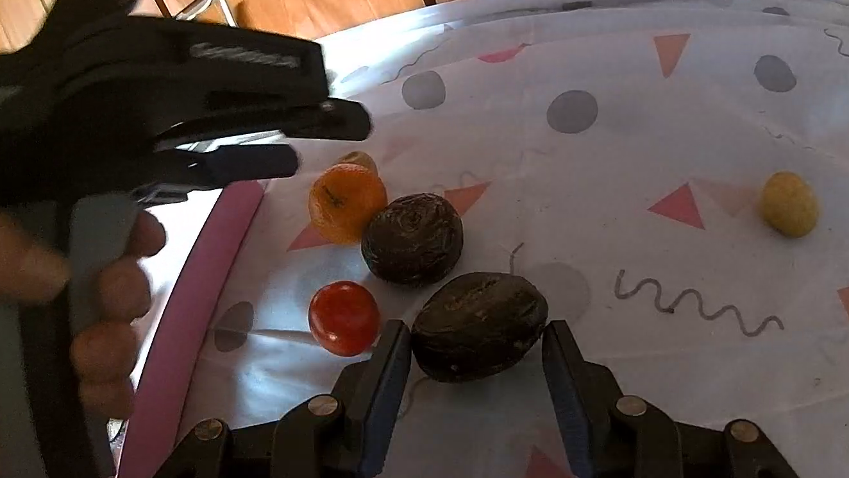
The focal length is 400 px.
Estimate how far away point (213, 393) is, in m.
0.146
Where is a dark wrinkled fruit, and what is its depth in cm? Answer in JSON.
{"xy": [477, 324], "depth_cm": 11.0}
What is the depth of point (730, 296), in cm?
12.4
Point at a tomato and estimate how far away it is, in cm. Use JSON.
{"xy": [344, 317], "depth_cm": 14.0}
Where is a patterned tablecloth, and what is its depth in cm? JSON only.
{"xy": [676, 136], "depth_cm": 18.5}
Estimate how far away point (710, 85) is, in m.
0.197
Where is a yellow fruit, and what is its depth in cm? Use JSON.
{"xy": [789, 203], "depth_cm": 12.4}
